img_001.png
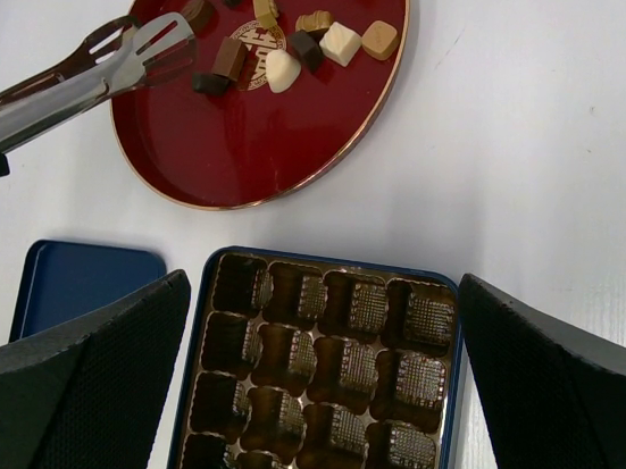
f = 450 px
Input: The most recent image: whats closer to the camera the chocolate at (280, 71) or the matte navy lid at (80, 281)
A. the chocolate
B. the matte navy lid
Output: A
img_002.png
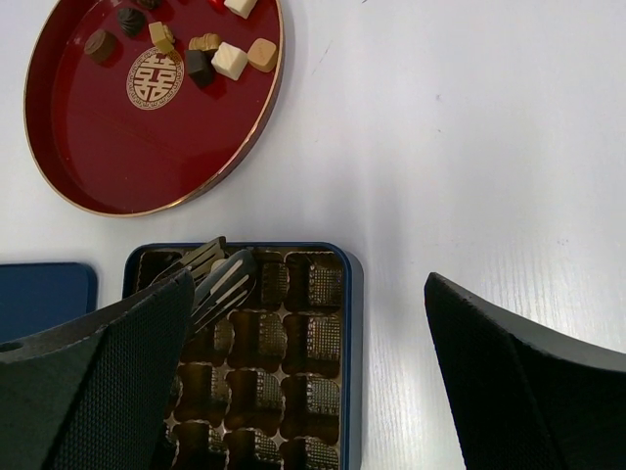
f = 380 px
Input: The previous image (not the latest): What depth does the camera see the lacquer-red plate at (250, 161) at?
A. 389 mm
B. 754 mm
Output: A
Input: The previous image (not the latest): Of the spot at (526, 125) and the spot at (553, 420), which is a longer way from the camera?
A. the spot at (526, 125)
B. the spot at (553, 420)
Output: A
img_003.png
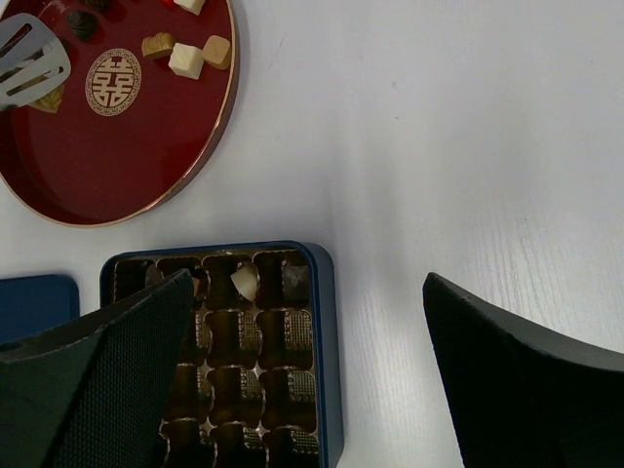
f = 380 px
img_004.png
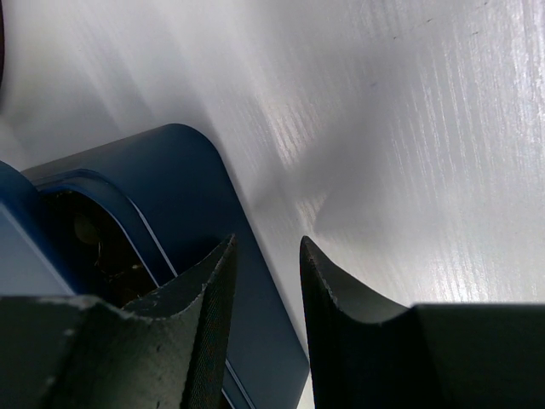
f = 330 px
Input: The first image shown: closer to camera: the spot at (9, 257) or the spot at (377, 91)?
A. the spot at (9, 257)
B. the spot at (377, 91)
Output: B
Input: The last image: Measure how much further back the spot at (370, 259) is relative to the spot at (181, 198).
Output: 21 mm.
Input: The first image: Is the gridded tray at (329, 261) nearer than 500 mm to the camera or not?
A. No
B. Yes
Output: B
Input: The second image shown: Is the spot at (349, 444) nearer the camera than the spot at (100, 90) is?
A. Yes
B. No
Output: A
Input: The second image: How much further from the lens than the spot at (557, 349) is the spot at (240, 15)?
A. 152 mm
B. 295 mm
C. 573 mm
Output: B
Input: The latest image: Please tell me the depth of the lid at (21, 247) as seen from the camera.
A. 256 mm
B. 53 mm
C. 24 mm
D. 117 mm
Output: D
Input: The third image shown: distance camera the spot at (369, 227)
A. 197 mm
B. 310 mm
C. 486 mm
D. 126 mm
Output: B
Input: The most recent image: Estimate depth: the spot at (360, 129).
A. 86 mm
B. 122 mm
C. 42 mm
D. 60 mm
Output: B
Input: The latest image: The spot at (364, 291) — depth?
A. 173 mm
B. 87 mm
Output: B
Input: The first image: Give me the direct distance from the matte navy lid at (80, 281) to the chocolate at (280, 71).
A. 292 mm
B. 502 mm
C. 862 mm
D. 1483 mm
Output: A
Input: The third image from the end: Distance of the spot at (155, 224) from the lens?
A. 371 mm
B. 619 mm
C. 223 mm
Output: A
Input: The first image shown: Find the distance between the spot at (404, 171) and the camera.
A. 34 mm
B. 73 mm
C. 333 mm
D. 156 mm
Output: C
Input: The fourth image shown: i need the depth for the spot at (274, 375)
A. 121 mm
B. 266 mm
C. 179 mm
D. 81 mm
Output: C
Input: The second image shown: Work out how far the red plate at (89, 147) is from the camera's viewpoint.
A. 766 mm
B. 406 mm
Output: B
